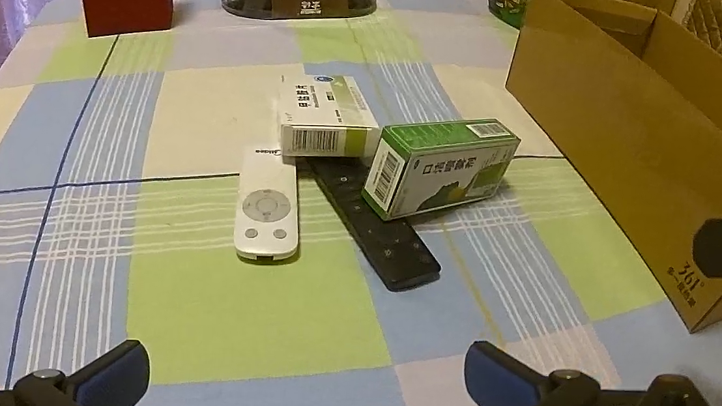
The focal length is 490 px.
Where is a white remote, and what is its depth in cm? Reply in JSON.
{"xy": [269, 209], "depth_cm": 31.9}
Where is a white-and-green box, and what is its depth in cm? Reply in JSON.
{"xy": [324, 115], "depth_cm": 35.5}
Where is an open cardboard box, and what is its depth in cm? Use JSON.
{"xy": [665, 137], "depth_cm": 28.4}
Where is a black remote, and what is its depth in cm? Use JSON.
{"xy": [372, 229], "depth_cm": 31.5}
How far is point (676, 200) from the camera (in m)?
0.282
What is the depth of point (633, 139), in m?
0.320
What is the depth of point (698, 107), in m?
0.414
